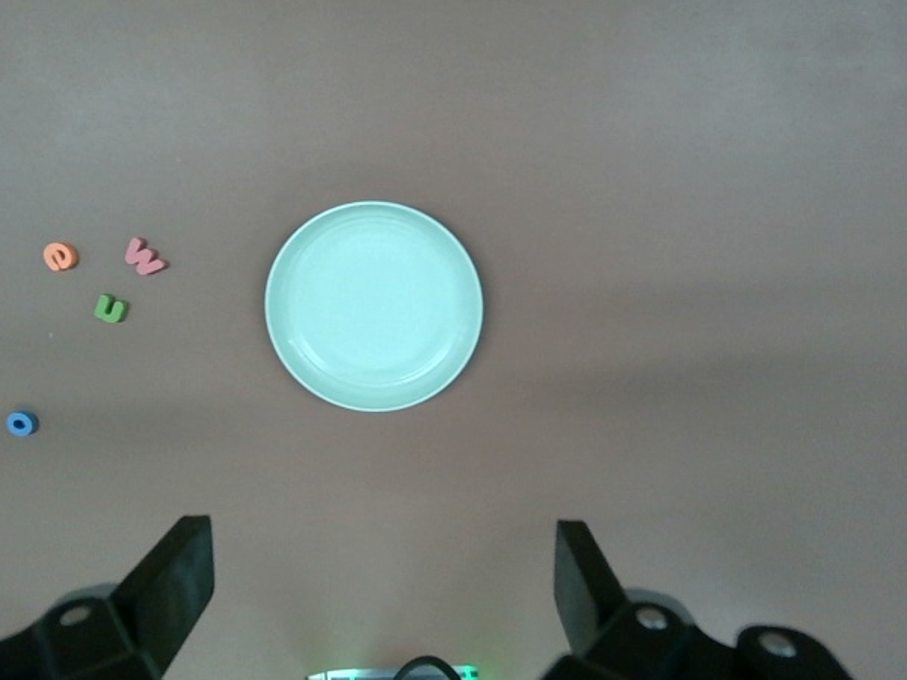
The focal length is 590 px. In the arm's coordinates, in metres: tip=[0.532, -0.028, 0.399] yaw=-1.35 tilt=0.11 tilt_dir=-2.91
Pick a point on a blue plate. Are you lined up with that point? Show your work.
Blue plate: at (375, 309)
Where the gripper would land: (411, 291)
Gap right in the image ≈ -0.035 m
Gap up in the image ≈ -0.018 m
Image right, in the arm's axes = (cos(yaw), sin(yaw)) = (cos(-1.35), sin(-1.35)) = (0.219, -0.976)
Image up, in the arm's axes = (-sin(yaw), cos(yaw)) = (0.976, 0.219)
Move = gap right · image right + gap up · image up = -0.035 · (0.219, -0.976) + (-0.018) · (0.976, 0.219) = (-0.025, 0.030) m
New position = tip + move = (0.532, -0.028) + (-0.025, 0.030) = (0.507, 0.002) m
Length of the move = √((-0.025)² + 0.030²) = 0.039 m
Lined up (within 0.02 m)? 0.039 ≥ 0.02, so no
